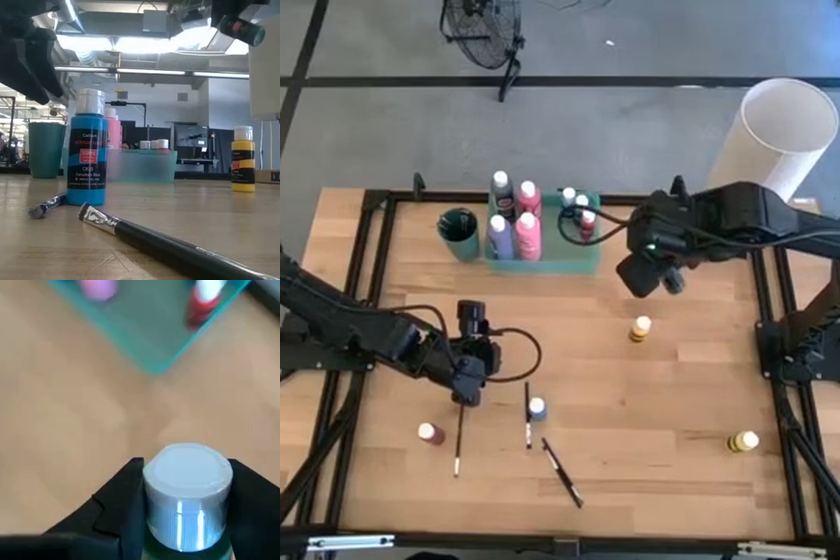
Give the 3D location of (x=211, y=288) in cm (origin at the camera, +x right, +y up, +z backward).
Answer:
(7.7, 14.2, -33.1)

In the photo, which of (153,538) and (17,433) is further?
(17,433)

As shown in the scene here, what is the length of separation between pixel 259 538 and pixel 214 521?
0.051 feet

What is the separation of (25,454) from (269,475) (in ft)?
1.04

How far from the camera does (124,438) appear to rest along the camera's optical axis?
1.329ft

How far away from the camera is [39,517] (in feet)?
1.28

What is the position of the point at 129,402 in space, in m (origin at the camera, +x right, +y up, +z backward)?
(-0.014, 0.023, -0.412)

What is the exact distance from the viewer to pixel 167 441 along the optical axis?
1.330 ft

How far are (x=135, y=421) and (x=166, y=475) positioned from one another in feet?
1.05

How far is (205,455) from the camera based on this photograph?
0.315 feet

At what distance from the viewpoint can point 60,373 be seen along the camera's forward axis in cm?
41.6

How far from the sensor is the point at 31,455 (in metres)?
0.40

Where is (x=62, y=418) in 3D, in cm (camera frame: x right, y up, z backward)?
(-9.9, 0.2, -40.8)

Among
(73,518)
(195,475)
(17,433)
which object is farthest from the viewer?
(17,433)

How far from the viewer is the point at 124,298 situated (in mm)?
432

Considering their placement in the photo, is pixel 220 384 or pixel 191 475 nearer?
pixel 191 475

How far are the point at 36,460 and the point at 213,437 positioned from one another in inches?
8.98

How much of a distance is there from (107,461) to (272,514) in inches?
13.49

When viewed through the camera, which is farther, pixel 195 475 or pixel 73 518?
pixel 195 475

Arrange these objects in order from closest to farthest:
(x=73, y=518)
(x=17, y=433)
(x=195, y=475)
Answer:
(x=73, y=518) < (x=195, y=475) < (x=17, y=433)

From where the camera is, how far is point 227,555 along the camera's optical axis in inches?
3.66

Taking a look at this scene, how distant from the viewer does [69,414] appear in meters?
0.41
